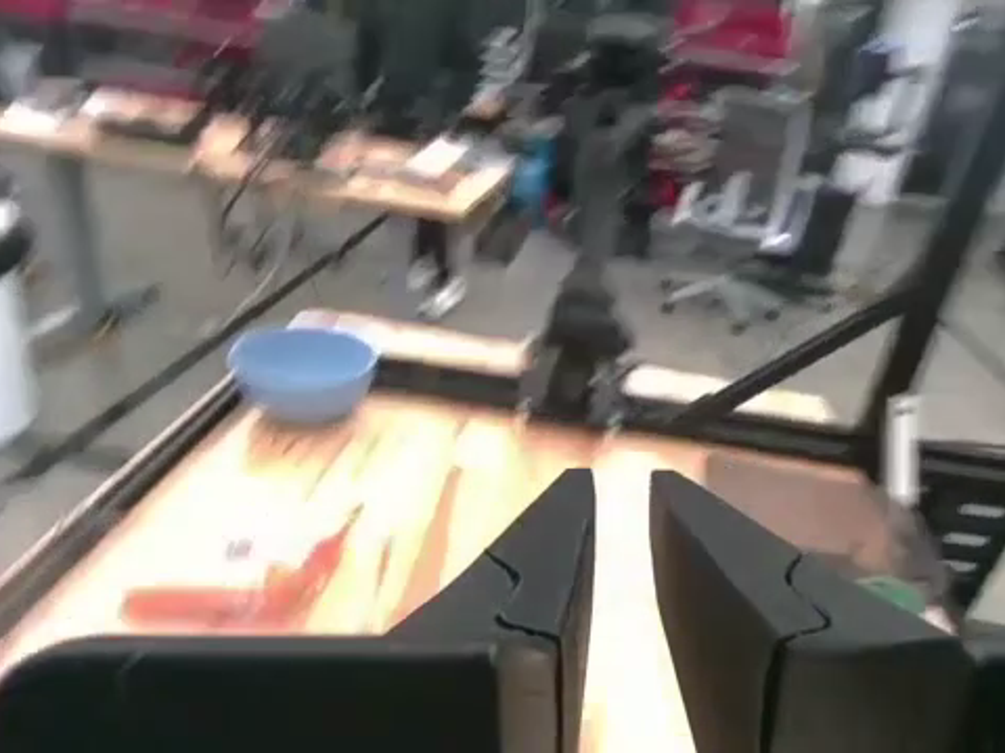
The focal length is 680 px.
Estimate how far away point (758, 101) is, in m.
3.150
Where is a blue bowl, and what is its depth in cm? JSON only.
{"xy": [298, 388], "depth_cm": 66.0}
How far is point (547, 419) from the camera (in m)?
0.796
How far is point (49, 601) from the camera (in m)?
0.475
